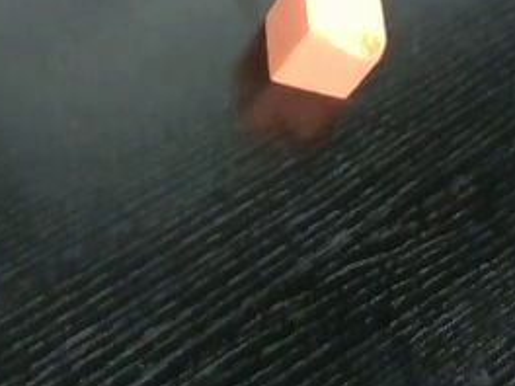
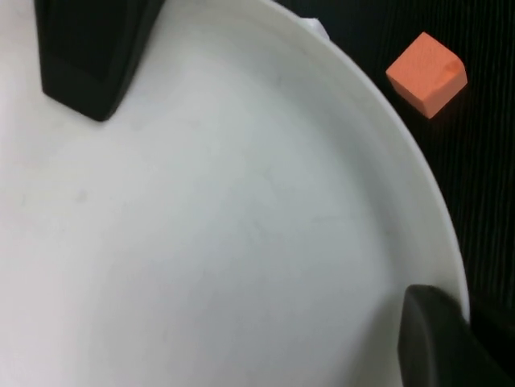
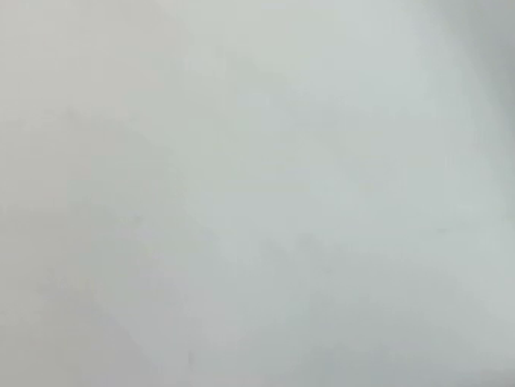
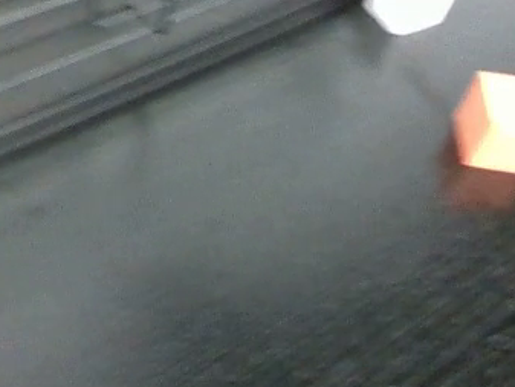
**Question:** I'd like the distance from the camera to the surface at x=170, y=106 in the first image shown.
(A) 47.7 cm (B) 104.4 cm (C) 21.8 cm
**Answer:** (A) 47.7 cm

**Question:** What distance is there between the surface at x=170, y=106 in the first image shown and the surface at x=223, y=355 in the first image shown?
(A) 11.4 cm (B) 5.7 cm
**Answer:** (A) 11.4 cm

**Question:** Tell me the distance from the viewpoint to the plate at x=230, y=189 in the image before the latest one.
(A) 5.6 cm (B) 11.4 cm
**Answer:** (B) 11.4 cm

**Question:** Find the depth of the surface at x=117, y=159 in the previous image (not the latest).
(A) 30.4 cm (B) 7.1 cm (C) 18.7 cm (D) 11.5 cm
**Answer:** (D) 11.5 cm

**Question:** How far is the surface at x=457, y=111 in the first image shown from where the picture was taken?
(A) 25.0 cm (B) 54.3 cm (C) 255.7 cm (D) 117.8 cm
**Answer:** (B) 54.3 cm

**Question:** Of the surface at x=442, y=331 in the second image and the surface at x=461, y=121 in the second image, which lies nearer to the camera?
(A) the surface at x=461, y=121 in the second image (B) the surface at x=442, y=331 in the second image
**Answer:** (B) the surface at x=442, y=331 in the second image

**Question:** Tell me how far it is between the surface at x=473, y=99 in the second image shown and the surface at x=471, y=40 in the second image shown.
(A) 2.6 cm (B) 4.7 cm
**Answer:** (B) 4.7 cm

